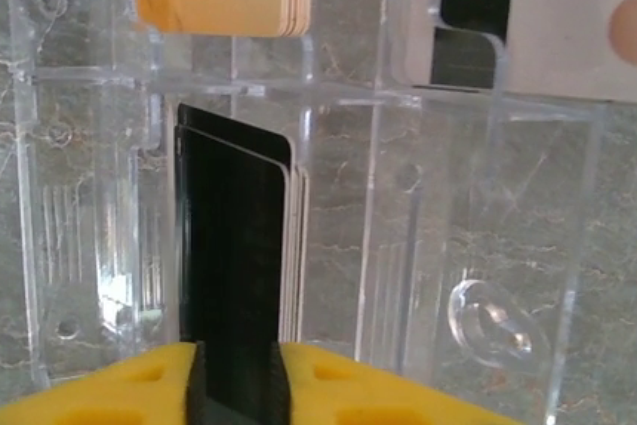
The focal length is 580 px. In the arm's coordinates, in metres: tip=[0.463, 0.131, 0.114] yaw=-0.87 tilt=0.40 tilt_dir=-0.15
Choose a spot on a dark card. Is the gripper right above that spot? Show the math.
Dark card: pixel (233, 245)
Going straight down, the gripper lands at: (171, 248)
Gap right in the image ≈ 0.009 m
Gap up in the image ≈ 0.008 m
Image right, in the arm's axes = (cos(yaw), sin(yaw)) = (cos(-0.87), sin(-0.87)) = (0.645, -0.764)
Image up, in the arm's axes = (-sin(yaw), cos(yaw)) = (0.764, 0.645)
Move = gap right × image right + gap up × image up = 0.009 × (0.645, -0.764) + 0.008 × (0.764, 0.645) = (0.012, -0.002) m
Target = tip + move = (0.463, 0.131) + (0.012, -0.002) = (0.475, 0.129) m
Distance to move = √(0.012² + (-0.002)²) = 0.012 m
Lined up (within 0.02 m)? 0.012 < 0.02, so yes
